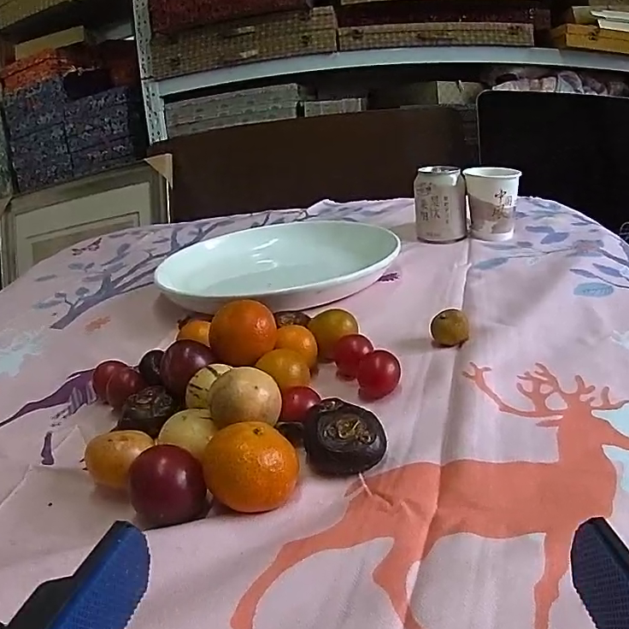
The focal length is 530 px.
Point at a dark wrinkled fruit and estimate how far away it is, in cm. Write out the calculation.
Pixel: (347, 440)
Edges: (304, 437), (385, 437)
Size in pixels = 385 − 304 = 81 px
True size ≈ 4.2 cm
Depth = focal length × true size / size in pixels = 530 × 4.2 / 81 = 27.5 cm
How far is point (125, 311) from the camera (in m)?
0.51
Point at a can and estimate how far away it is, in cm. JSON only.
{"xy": [442, 208], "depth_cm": 60.7}
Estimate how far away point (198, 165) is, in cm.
135.0
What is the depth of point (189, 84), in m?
1.26
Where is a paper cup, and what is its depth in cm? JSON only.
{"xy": [494, 189], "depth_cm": 58.0}
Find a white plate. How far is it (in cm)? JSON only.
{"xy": [290, 266], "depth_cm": 57.4}
